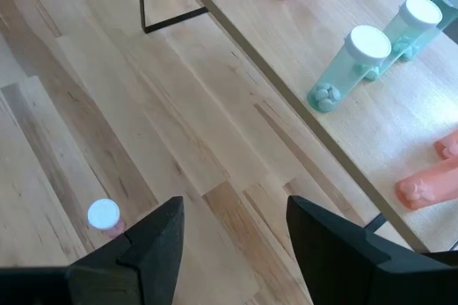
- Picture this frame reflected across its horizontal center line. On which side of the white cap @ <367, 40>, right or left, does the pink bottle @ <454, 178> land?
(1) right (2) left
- 1
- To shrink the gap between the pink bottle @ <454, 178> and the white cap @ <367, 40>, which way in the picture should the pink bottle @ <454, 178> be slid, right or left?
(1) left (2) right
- 1
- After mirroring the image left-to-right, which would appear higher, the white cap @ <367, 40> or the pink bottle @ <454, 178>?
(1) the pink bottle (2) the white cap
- 2
